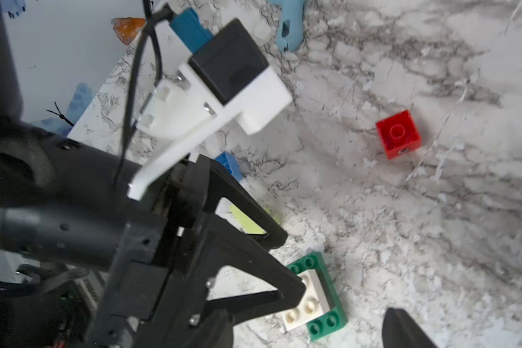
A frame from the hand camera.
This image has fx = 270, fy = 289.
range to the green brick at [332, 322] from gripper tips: 15.5 centimeters
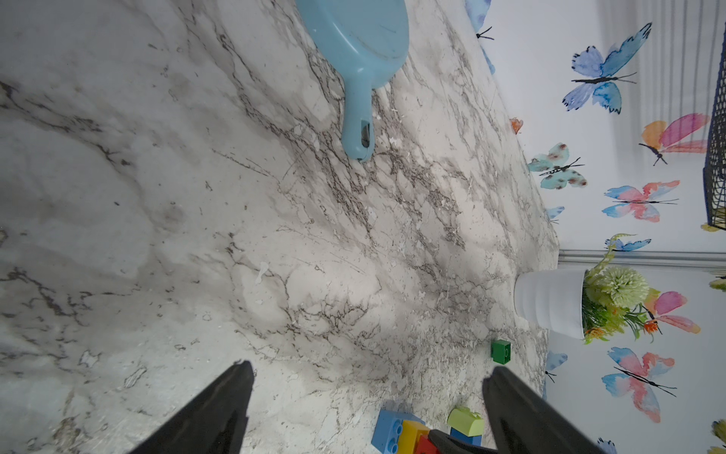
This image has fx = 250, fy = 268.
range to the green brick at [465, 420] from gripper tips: 35.0 centimeters
